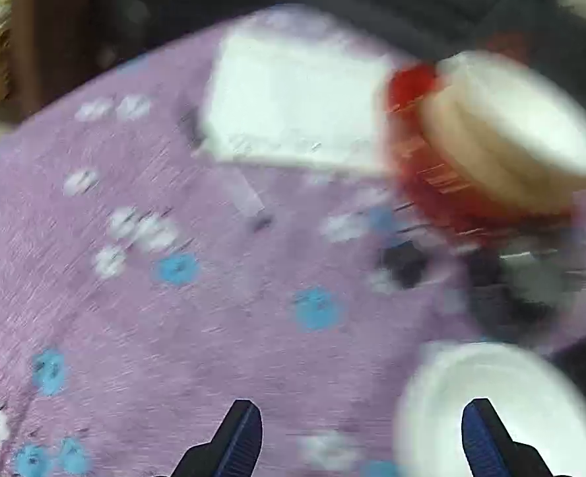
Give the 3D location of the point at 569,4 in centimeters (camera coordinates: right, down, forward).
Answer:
(84.0, -82.5, 94.8)

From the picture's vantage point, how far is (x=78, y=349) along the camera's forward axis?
18.8cm

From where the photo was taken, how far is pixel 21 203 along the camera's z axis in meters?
0.23

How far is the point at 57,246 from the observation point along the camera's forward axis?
8.59 inches

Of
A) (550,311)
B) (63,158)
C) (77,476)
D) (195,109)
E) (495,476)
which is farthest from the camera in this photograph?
(195,109)

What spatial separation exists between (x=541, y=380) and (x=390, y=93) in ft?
0.76

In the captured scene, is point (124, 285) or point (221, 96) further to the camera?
point (221, 96)

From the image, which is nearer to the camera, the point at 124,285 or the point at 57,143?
the point at 124,285

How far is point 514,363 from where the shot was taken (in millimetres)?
196

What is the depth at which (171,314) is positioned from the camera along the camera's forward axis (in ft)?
0.70

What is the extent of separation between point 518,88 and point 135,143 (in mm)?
316

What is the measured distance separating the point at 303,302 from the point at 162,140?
159 mm

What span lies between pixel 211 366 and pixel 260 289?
0.06 m

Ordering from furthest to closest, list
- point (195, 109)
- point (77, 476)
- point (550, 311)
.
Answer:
1. point (195, 109)
2. point (550, 311)
3. point (77, 476)

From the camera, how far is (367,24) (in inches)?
43.23

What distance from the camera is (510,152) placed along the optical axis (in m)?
0.24

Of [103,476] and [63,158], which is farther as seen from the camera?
[63,158]

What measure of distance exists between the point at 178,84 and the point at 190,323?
215 millimetres

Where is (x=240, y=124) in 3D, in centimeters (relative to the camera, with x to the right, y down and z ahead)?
(-4.2, -8.9, 30.7)

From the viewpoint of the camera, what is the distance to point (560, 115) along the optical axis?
29.5 centimetres

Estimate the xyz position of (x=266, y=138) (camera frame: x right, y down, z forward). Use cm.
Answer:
(-2.1, -7.7, 30.6)

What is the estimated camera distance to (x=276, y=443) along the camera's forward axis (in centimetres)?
18.3

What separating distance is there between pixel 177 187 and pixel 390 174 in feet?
0.54
